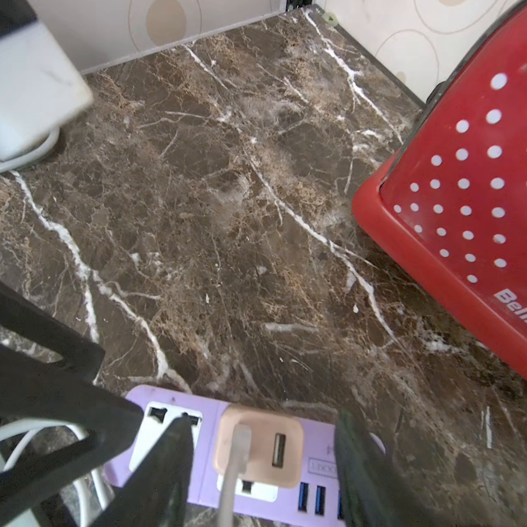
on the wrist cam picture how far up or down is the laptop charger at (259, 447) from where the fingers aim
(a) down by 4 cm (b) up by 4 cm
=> (a)
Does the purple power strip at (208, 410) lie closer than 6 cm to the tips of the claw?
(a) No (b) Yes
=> (a)
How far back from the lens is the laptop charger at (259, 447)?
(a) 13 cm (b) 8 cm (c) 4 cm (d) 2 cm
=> (a)
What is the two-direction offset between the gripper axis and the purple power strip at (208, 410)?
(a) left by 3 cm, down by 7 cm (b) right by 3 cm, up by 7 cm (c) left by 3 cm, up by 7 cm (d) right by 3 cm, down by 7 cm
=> (a)
